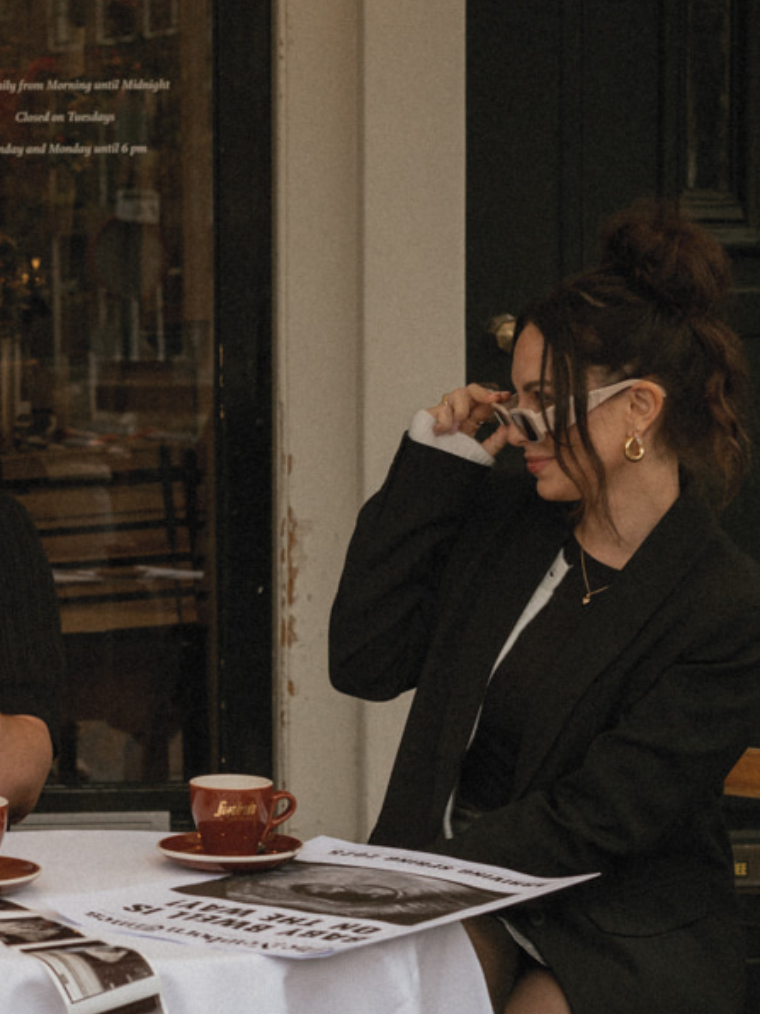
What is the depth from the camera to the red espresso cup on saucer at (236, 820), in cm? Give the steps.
Edge pixels: (191, 809), (296, 809)
Actual size across the line of sight ~ 13.2 cm
Size in pixels = 296 - 191 = 105 px
Focal length ~ 2610 px
Distance from the camera = focal length * actual size / size in pixels = 2610 * 13.2 / 105 = 328.1 cm
